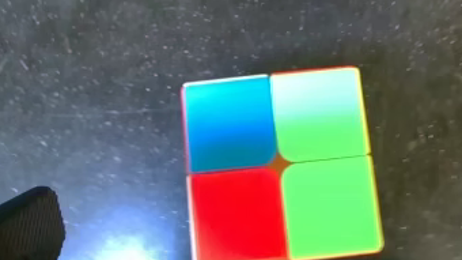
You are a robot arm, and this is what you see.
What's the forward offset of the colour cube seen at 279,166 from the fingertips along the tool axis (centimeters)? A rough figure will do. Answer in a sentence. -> For the fingertips to be even with the colour cube seen at 279,166, the arm must advance 2 cm.
